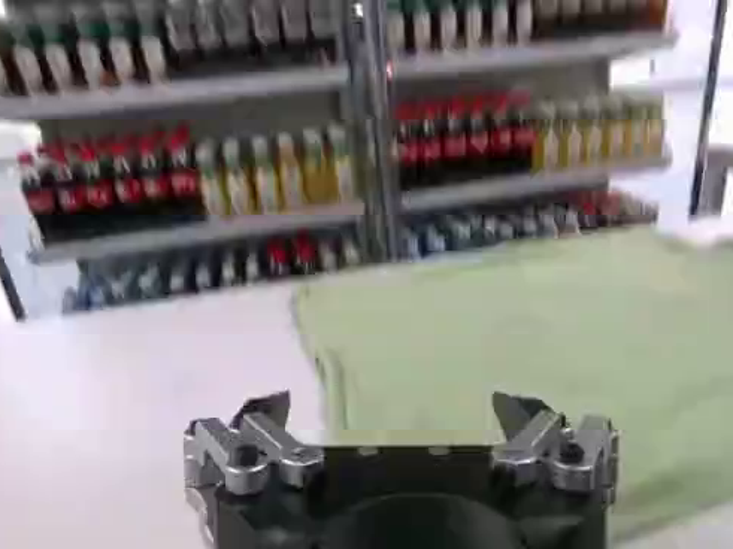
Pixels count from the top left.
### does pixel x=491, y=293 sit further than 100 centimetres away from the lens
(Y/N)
N

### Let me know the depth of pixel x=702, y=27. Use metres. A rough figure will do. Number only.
2.10

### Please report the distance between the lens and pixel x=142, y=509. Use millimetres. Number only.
298

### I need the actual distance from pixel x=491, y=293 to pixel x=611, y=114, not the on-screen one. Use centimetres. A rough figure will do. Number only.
105

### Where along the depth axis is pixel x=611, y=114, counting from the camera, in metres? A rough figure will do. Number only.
1.30

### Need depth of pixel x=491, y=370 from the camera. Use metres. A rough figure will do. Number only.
0.39

